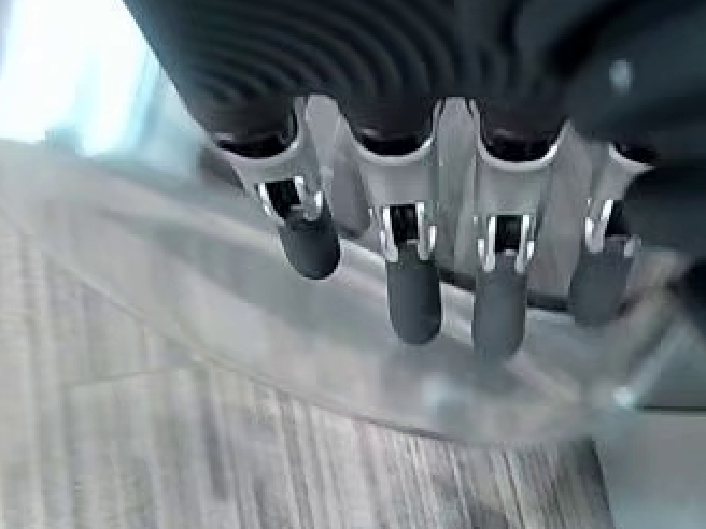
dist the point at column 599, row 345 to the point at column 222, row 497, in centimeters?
41.1 cm
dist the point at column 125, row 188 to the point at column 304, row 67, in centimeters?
19.0 cm
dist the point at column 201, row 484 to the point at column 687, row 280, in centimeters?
55.2 cm
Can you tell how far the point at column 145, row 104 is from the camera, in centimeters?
24.3 cm
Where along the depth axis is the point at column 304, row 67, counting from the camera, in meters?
0.093 m
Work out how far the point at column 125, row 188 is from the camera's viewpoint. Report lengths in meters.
0.269 m
